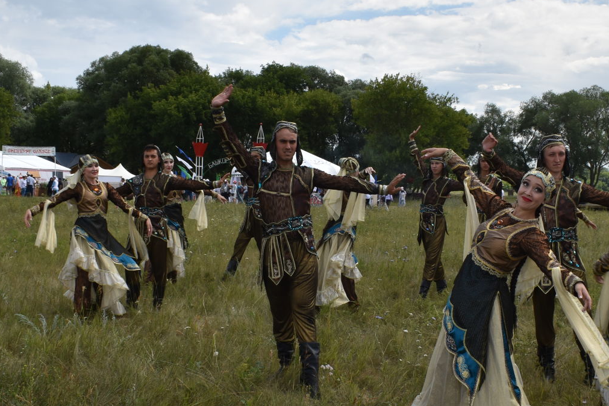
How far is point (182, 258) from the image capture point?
10.6m

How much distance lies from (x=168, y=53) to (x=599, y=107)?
41170 millimetres

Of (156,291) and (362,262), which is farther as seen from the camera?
(362,262)

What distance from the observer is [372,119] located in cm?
5170

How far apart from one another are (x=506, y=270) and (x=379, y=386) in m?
2.11

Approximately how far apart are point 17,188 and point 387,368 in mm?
44345

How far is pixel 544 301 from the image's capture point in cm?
626

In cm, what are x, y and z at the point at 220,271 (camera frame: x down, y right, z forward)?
(119, -142, 1184)

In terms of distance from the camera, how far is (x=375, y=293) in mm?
10241

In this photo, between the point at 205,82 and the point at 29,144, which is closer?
the point at 205,82

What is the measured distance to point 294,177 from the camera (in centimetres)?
612

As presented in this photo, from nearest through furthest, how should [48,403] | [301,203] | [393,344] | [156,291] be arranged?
[48,403] < [301,203] < [393,344] < [156,291]

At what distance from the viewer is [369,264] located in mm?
12649

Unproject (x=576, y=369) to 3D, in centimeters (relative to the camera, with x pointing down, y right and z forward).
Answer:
(167, 273, 652)

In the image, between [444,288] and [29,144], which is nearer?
[444,288]

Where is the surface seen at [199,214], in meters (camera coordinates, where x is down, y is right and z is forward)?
(0.22, -1.89, 12.66)

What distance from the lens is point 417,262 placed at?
12.9 m

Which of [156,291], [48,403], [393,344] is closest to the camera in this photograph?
[48,403]

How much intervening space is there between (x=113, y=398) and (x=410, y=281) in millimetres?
6911

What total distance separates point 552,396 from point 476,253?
2.10m

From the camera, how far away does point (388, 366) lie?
6.60 metres

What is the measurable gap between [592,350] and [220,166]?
52601 millimetres

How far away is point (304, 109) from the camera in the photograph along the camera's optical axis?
56.6 metres
